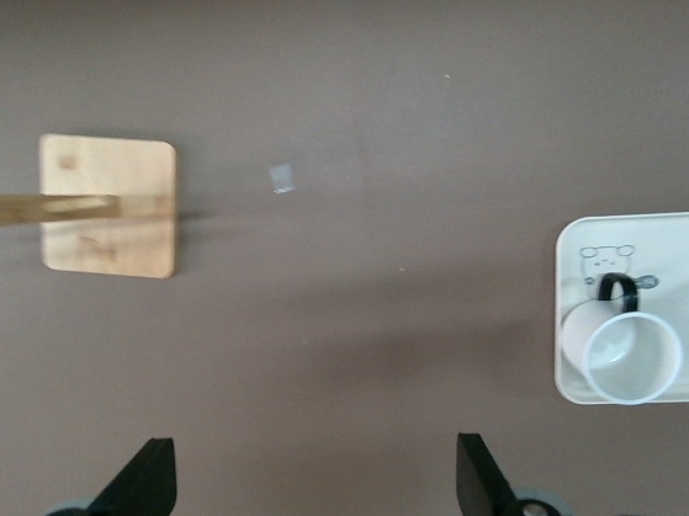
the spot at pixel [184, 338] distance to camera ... 23.2 inches
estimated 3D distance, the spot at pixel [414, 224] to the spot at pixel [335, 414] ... 9.9 inches
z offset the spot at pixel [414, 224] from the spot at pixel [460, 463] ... 16.0 inches
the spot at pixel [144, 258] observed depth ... 22.5 inches
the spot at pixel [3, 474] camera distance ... 24.9 inches
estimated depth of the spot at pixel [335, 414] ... 23.0 inches
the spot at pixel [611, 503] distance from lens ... 22.5 inches
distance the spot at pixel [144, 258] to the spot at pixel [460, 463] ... 20.2 inches
